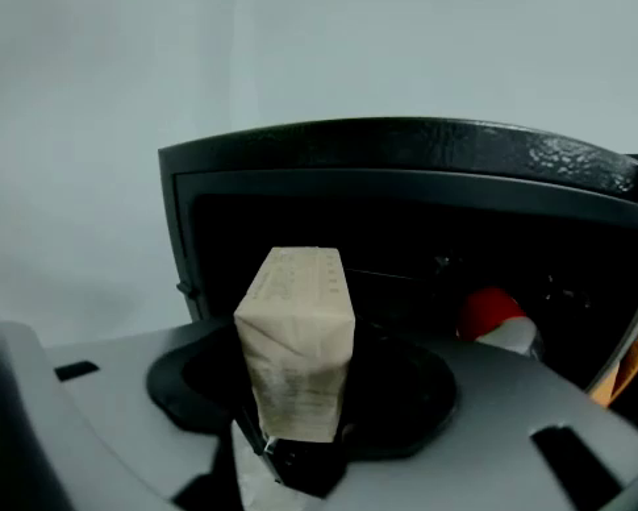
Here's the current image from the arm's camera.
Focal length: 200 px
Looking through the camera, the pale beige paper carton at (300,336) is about 71 millimetres away.
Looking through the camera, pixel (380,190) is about 79 millimetres away.
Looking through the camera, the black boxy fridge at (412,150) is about 69 millimetres away.
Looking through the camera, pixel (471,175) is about 65 millimetres away.
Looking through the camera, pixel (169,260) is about 441 millimetres away.
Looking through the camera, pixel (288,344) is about 73 millimetres away.
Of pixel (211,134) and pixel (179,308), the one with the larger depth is pixel (179,308).
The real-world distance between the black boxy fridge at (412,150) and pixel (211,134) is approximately 513 millimetres.
